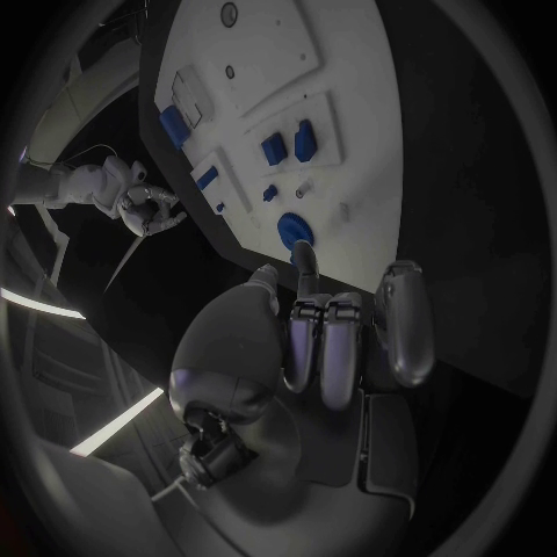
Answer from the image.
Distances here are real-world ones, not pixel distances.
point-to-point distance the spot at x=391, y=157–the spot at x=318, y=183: 8 cm
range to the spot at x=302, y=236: 21 cm
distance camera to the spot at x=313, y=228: 21 cm
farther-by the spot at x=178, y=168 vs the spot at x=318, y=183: 21 cm
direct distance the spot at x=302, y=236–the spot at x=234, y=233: 25 cm
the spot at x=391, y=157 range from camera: 9 cm
